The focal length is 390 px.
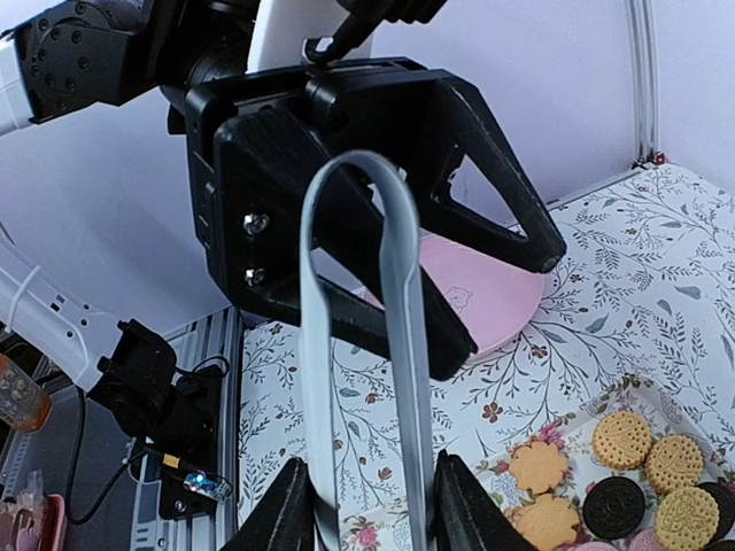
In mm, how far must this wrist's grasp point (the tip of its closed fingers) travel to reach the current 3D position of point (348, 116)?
106

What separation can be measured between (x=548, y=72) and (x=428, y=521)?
21.77 inches

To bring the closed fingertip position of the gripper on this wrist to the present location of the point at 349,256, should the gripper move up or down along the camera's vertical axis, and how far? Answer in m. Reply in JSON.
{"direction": "up", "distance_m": 0.056}

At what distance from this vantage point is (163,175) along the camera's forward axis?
442mm

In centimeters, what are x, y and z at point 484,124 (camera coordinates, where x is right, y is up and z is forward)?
(4.2, 5.4, 13.2)

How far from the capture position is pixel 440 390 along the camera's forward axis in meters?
0.346

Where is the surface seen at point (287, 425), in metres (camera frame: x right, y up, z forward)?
(-0.082, -0.154, 0.369)

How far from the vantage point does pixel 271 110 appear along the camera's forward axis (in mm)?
91

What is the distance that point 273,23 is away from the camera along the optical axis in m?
0.103

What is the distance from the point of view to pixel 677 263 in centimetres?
34.4

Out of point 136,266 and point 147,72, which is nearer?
point 147,72

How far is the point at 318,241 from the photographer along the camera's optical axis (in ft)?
0.309

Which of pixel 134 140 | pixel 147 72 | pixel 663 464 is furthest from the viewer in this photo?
pixel 134 140

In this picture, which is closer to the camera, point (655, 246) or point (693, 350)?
point (693, 350)

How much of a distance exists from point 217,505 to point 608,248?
0.503m

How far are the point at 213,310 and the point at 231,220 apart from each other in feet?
1.686

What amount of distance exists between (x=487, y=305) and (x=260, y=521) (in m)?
0.364

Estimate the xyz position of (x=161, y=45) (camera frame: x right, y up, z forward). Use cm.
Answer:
(-10.4, 11.4, 15.5)

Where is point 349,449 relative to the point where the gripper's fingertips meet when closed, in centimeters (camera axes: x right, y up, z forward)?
(-1.9, -10.6, 23.4)

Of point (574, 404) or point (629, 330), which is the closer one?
point (574, 404)

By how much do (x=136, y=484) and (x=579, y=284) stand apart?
548 mm

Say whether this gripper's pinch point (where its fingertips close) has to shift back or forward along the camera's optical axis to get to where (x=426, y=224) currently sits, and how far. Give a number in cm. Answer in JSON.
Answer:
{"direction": "forward", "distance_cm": 7.4}

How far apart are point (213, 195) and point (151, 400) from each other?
27.3 centimetres

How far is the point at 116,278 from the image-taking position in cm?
50.5

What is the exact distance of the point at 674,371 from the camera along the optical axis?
0.263 metres

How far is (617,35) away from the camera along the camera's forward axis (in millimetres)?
429

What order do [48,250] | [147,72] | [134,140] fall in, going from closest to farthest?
[147,72], [134,140], [48,250]
